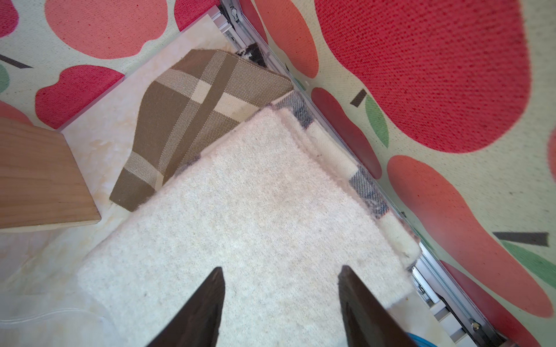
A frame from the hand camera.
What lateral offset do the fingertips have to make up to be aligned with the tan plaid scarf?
left by 104 millimetres
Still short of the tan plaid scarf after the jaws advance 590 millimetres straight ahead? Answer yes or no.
no
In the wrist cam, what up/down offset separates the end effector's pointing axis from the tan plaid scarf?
up by 56 millimetres
